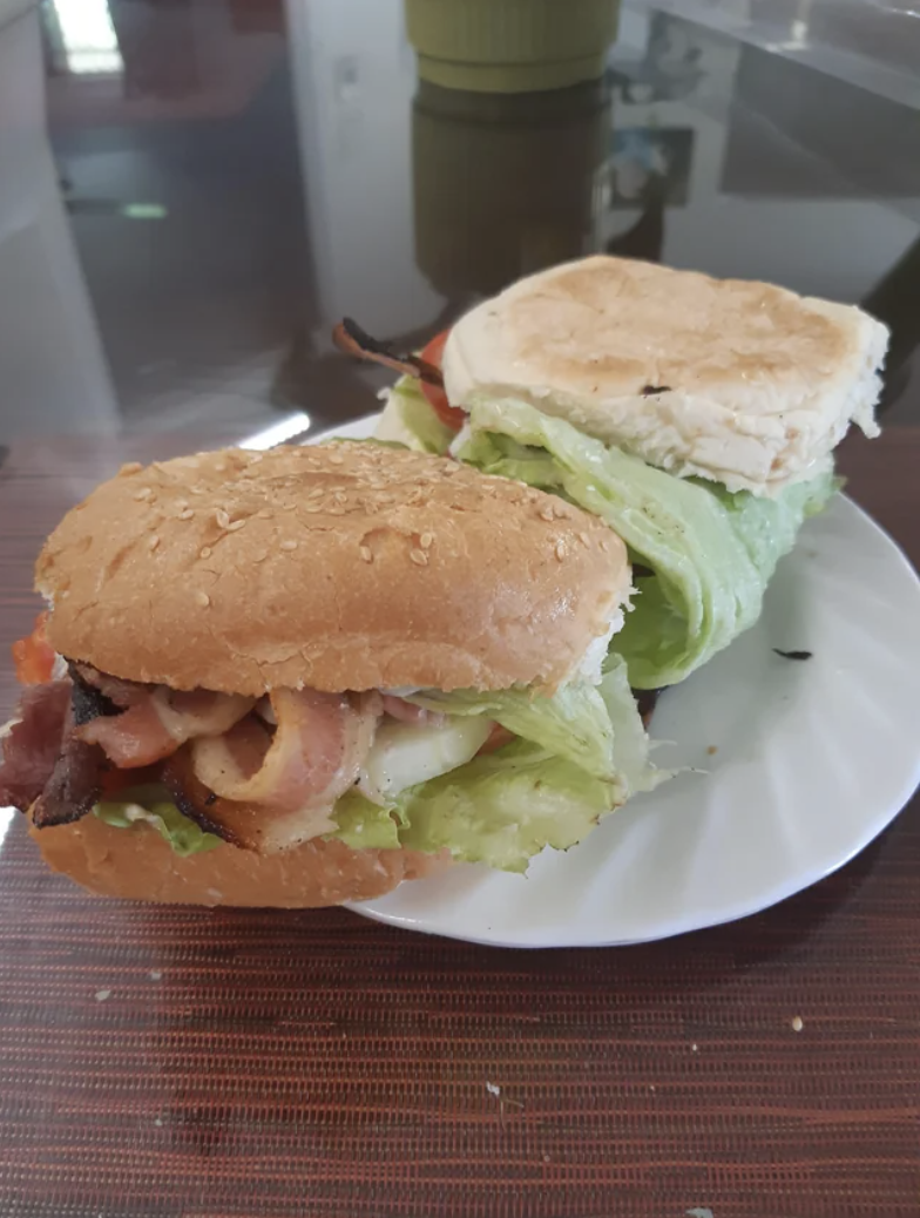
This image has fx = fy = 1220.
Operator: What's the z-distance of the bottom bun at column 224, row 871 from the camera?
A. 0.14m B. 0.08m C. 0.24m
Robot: C
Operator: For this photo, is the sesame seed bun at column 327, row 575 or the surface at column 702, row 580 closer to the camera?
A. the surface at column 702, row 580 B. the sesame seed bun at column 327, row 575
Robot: B
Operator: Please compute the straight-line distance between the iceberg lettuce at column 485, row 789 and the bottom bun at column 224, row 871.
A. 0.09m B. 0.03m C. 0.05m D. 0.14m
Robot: C
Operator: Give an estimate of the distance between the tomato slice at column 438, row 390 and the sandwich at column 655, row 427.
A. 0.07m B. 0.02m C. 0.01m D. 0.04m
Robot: A
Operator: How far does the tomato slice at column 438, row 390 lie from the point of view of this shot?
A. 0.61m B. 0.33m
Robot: B
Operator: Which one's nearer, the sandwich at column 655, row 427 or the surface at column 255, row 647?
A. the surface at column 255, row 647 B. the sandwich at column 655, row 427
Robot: A
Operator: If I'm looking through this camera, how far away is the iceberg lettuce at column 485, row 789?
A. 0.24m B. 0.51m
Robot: A
